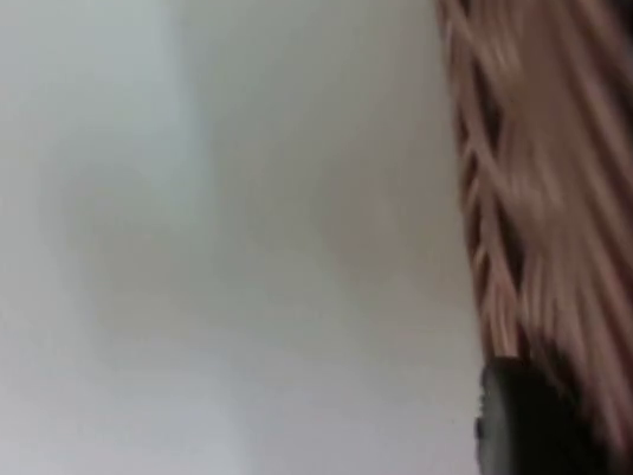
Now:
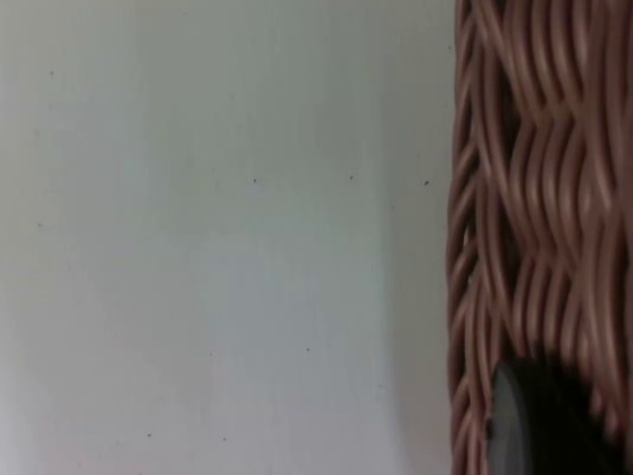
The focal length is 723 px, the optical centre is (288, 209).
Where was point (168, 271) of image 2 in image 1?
out of view
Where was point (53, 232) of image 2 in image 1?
out of view
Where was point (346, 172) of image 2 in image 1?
out of view
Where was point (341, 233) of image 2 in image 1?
out of view
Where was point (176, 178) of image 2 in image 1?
out of view
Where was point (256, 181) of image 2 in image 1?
out of view
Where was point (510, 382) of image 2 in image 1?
on the gripper
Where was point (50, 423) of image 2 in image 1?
out of view
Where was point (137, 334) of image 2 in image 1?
out of view
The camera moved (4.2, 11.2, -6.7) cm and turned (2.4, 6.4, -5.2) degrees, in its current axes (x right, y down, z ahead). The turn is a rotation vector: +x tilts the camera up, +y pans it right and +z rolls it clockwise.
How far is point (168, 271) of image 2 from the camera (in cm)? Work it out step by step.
Match in image 1: out of view, so can't triangulate
Estimated depth ≈ 22.8 cm
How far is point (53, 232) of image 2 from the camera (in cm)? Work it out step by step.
Match in image 1: out of view, so can't triangulate
Estimated depth ≈ 21.4 cm
